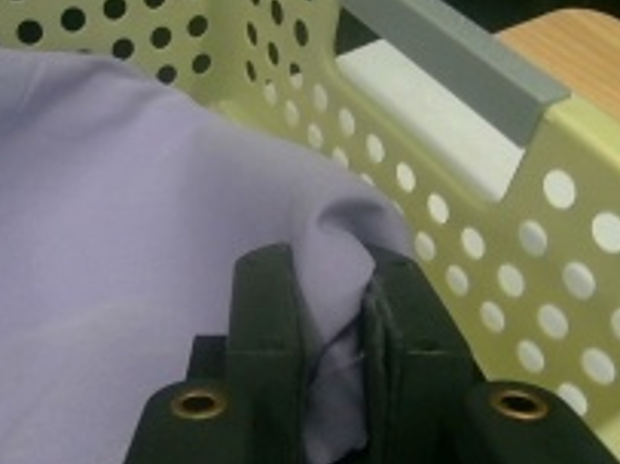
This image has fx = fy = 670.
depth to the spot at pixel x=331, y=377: 92 mm.
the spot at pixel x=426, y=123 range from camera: 273 mm.
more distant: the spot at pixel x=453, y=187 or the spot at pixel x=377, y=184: The spot at pixel x=377, y=184.
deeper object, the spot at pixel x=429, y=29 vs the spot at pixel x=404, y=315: The spot at pixel x=429, y=29.
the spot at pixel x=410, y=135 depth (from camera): 198 mm.
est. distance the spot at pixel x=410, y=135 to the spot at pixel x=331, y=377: 119 mm.
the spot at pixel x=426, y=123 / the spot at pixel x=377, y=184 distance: 70 mm.
